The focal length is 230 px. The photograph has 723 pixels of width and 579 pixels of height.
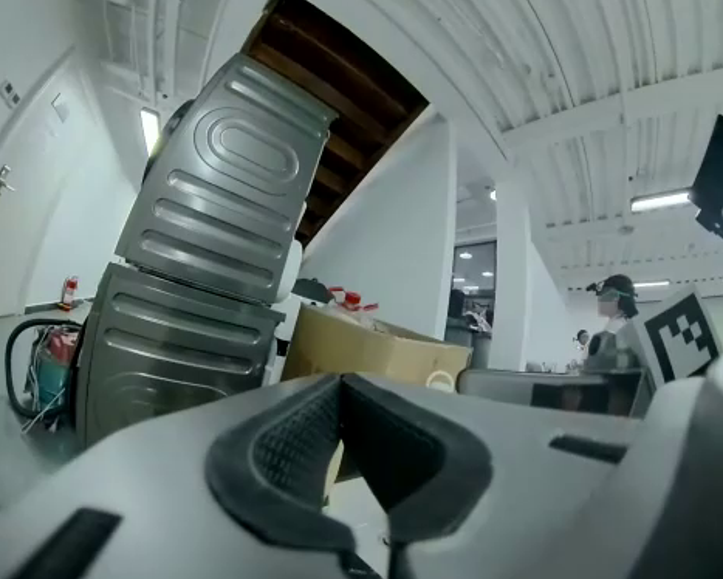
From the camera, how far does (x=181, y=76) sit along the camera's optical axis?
116.0 cm

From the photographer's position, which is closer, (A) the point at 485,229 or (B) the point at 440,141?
(B) the point at 440,141

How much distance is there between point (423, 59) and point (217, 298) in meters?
1.599

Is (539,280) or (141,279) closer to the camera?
(141,279)

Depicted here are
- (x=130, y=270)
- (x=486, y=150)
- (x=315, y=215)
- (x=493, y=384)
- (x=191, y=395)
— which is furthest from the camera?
(x=315, y=215)

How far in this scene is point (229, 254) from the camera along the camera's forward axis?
1.945ft

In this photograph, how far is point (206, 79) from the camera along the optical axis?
114.0cm

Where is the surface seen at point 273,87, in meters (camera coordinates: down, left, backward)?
(-0.722, 0.307, -0.620)

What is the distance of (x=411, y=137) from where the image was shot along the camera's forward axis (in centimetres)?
169.4

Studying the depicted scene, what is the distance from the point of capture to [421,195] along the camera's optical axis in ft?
4.784

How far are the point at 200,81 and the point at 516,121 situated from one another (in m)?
2.603

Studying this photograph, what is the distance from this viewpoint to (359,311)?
904mm

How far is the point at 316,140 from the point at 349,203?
1446mm

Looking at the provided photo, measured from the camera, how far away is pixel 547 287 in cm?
390.6

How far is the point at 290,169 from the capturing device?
69.6 centimetres

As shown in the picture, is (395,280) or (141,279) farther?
(395,280)

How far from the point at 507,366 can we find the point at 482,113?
1.828m

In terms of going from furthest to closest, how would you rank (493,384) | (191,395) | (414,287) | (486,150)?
(486,150), (414,287), (191,395), (493,384)

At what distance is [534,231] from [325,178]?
3.055 meters

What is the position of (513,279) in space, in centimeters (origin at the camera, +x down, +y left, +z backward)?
(-5.7, -119.0, -168.3)

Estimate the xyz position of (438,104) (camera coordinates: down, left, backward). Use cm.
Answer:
(-122.9, -55.1, -126.5)

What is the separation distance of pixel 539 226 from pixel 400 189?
2.581 metres

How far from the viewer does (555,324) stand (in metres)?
4.265
